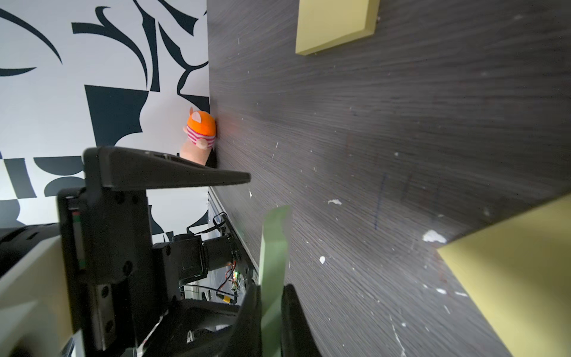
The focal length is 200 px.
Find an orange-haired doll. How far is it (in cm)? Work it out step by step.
Pixel: (199, 129)
Endpoints: (184, 131), (214, 141)
Size in the image = √((214 − 184)² + (141 − 131)²) = 32 px
Actual size ≈ 8.2 cm
Distance from the camera = focal length × actual size / size in the image = 200 × 8.2 / 32 = 51.2 cm
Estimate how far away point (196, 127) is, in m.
0.515
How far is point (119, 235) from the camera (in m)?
0.114
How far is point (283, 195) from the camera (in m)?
0.261
